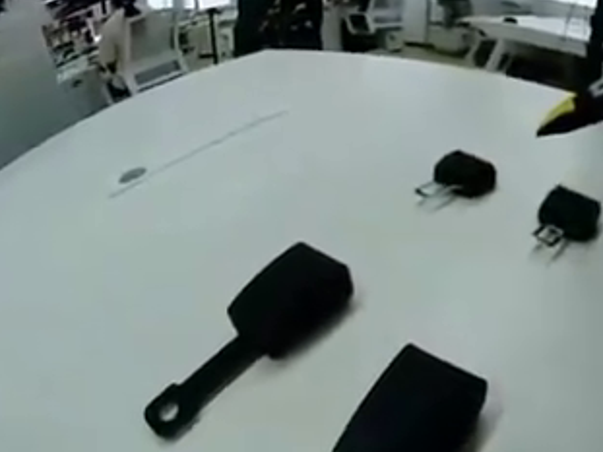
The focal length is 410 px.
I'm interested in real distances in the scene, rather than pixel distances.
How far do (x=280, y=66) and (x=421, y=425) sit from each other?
0.813 m

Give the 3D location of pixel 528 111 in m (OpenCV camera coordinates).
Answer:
(0.321, -0.176, 0.517)

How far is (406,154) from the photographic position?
16.58 inches

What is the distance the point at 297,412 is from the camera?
0.202 metres

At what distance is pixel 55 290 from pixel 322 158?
0.977ft

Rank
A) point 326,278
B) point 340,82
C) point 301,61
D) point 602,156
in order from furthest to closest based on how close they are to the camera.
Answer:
point 301,61 > point 340,82 > point 602,156 > point 326,278

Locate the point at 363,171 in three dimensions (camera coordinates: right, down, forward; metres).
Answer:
(0.060, -0.053, 0.397)

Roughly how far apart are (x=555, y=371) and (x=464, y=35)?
4456 millimetres

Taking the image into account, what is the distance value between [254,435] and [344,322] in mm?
89

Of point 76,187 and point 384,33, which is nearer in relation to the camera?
point 76,187

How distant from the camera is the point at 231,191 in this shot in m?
0.401

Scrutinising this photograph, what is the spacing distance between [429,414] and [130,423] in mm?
169

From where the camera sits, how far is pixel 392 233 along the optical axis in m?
0.313

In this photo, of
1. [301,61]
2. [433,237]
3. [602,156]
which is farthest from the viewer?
[301,61]

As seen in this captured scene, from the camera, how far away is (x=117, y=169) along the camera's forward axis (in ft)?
1.645

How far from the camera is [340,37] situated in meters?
3.802

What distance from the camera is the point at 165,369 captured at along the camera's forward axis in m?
0.237

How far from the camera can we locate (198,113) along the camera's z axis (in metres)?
0.626

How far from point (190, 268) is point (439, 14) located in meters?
4.516

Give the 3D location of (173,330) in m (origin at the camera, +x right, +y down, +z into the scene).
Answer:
(-0.089, 0.067, 0.262)

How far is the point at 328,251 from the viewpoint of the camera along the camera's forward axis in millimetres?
306

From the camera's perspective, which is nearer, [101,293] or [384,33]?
[101,293]
